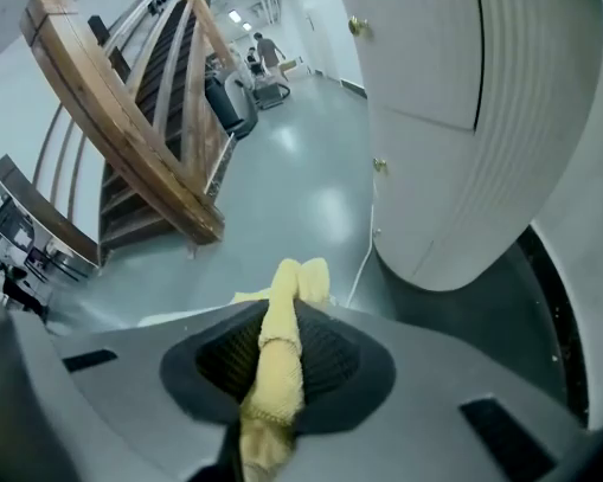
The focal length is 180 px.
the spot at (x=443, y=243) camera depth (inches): 11
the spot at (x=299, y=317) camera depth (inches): 4
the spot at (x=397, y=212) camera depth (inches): 13
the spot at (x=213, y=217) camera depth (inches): 31
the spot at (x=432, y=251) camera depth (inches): 13
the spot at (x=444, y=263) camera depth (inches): 13
